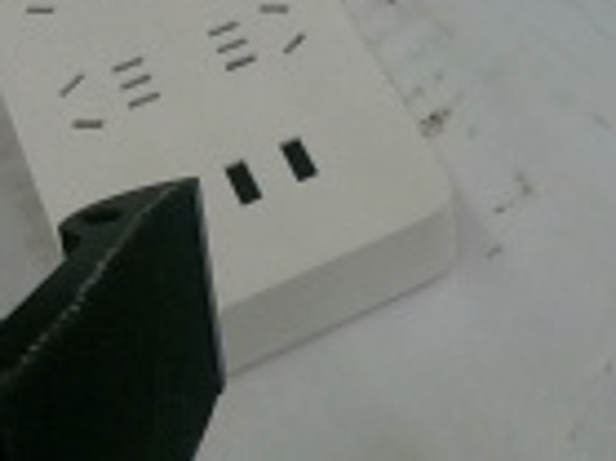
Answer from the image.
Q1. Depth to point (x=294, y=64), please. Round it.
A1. 25 centimetres

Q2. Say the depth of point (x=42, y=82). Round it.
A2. 26 centimetres

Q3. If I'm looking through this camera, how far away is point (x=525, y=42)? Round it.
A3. 28 centimetres

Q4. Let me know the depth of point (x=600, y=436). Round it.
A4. 21 centimetres

